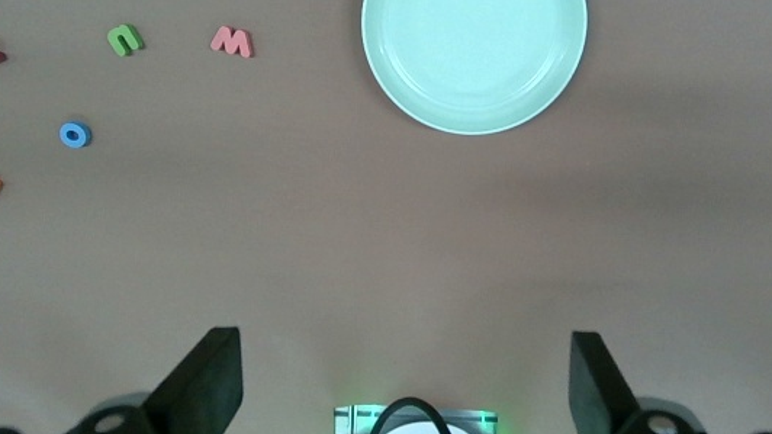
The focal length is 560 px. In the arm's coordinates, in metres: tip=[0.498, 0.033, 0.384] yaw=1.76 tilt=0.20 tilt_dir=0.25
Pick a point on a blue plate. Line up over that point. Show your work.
Blue plate: pixel (475, 0)
Going straight down, the gripper lands at: (426, 76)
Gap right in the picture ≈ 0.046 m
Gap up in the picture ≈ 0.069 m
Picture right, in the arm's axes = (cos(yaw), sin(yaw)) = (cos(1.76), sin(1.76)) = (-0.188, 0.982)
Picture up, in the arm's axes = (-sin(yaw), cos(yaw)) = (-0.982, -0.188)
Move = gap right × picture right + gap up × picture up = 0.046 × (-0.188, 0.982) + 0.069 × (-0.982, -0.188) = (-0.076, 0.032) m
Goal = tip + move = (0.498, 0.033) + (-0.076, 0.032) = (0.422, 0.065) m
Length of the move = √((-0.076)² + 0.032²) = 0.082 m
Lined up before the move (within 0.02 m)? 0.082 ≥ 0.02, so no
